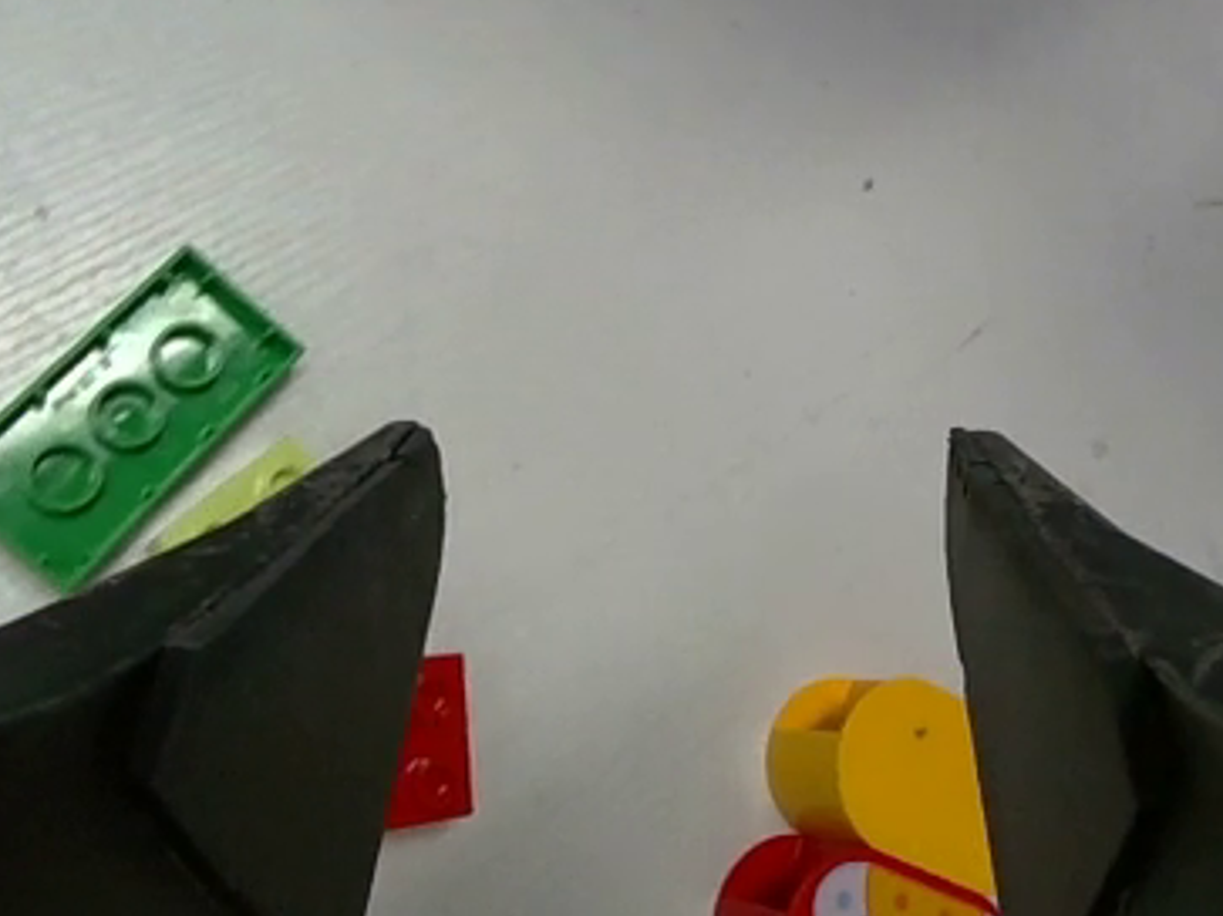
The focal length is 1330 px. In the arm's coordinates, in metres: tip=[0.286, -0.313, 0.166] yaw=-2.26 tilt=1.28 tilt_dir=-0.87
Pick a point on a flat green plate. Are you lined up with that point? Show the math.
Flat green plate: pixel (116, 415)
Going straight down, the gripper lands at: (345, 601)
Offset right in the picture ≈ -0.050 m
Offset up in the picture ≈ 0.032 m
Picture right, in the arm's axes = (cos(yaw), sin(yaw)) = (cos(-2.26), sin(-2.26)) = (-0.636, -0.772)
Picture up, in the arm's axes = (-sin(yaw), cos(yaw)) = (0.772, -0.636)
Move = offset right × picture right + offset up × picture up = -0.050 × (-0.636, -0.772) + 0.032 × (0.772, -0.636) = (0.057, 0.018) m
Target = tip + move = (0.286, -0.313) + (0.057, 0.018) = (0.343, -0.295) m
Length of the move = √(0.057² + 0.018²) = 0.060 m
Lined up (within 0.02 m)? 0.060 ≥ 0.02, so no
